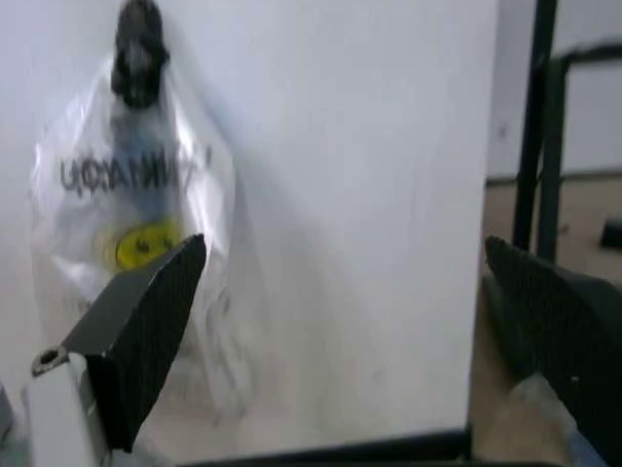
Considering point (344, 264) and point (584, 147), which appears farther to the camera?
point (584, 147)

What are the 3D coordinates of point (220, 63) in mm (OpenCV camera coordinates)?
(-129, -181, 476)

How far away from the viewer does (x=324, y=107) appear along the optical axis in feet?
1.646

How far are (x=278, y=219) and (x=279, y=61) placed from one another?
0.174 metres

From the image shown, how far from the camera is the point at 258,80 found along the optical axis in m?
0.485

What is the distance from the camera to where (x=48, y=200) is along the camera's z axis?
17.74 inches

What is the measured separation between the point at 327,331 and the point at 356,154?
0.224 meters

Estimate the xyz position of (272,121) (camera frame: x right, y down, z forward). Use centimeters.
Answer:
(-5.7, -12.4, 49.7)

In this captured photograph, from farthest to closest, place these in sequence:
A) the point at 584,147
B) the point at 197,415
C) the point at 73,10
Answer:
the point at 584,147 > the point at 197,415 > the point at 73,10

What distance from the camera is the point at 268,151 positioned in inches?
19.83

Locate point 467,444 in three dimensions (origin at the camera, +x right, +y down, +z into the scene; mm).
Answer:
(299, 304, 634)

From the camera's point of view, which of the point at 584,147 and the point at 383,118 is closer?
the point at 383,118

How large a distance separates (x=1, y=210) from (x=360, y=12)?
1.858 ft

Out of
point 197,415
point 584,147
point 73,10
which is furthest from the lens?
point 584,147

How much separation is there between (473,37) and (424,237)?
0.783 ft

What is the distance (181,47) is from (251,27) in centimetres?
10.0

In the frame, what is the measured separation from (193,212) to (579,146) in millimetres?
2663

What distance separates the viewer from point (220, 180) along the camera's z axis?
40.6 cm

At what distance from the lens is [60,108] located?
465mm

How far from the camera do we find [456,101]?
0.520 m

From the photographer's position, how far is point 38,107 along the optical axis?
1.519 feet

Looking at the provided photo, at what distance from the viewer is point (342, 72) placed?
0.496 m

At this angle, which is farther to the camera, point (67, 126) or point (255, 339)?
point (255, 339)
